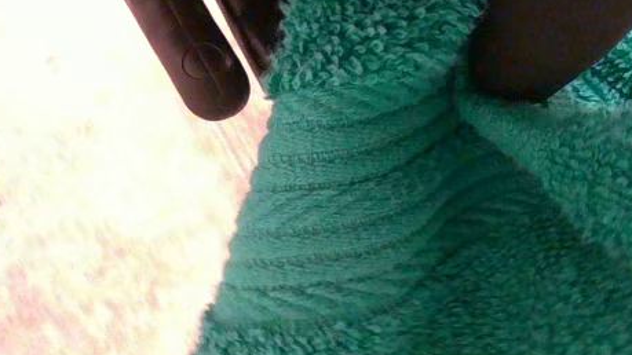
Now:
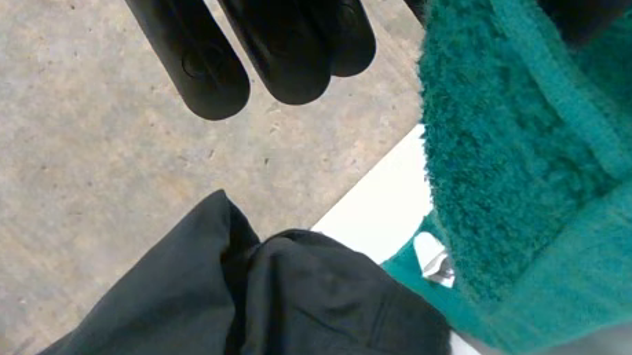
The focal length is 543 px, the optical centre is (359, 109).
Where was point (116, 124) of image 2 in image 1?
[6, 336]
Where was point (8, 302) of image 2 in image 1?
out of view
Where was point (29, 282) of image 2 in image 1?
out of view
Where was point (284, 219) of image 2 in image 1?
out of view
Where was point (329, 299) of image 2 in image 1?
out of view
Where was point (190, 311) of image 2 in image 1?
out of view
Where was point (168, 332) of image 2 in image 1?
out of view
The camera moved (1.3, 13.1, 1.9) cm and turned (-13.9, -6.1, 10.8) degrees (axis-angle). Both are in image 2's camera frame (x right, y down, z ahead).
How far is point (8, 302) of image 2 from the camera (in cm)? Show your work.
Same point in image 1: out of view, so can't triangulate
Depth ~ 59.3 cm
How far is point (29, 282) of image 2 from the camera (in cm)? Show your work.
Same point in image 1: out of view, so can't triangulate
Depth ~ 59.7 cm
